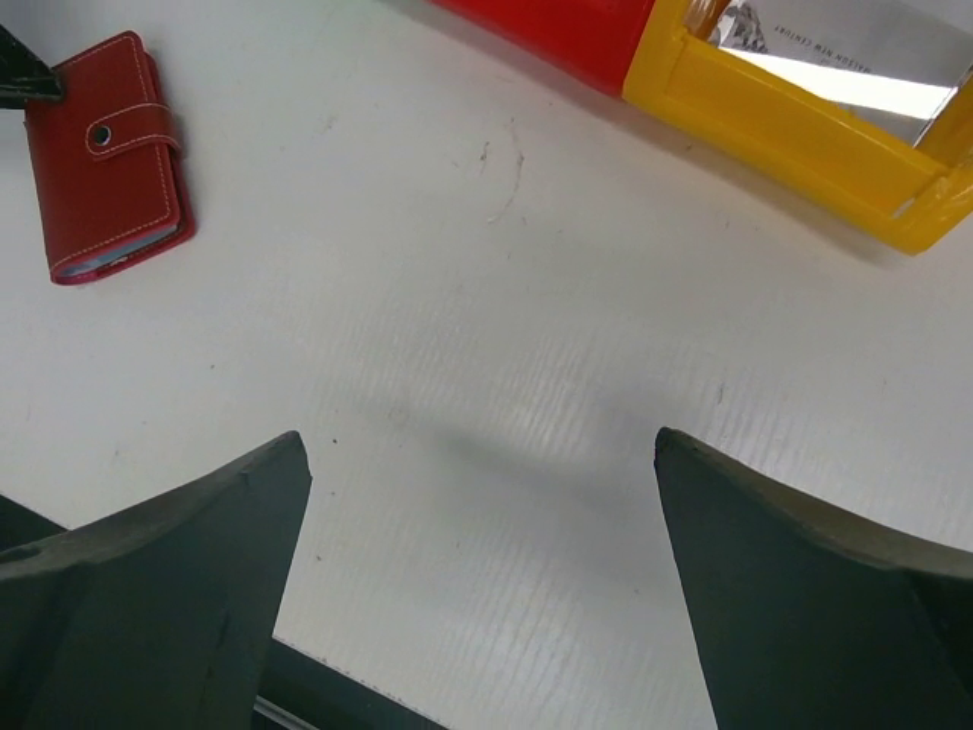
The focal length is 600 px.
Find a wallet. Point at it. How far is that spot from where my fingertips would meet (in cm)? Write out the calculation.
Where the fingertips would meet: at (482, 443), depth ≈ 14.9 cm
Wallet: at (113, 201), depth ≈ 27.4 cm
Forward = object depth - fingertip depth = 27.4 - 14.9 = 12.5 cm
Right of the fingertips ≈ -17.3 cm
Down from the fingertips ≈ -9.7 cm
Distance = √(forward² + right² + down²) = √(12.5² + (-17.3)² + (-9.7)²) = 23.4 cm
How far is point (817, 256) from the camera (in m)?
0.23
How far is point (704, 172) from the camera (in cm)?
24.1
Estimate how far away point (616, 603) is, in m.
0.23
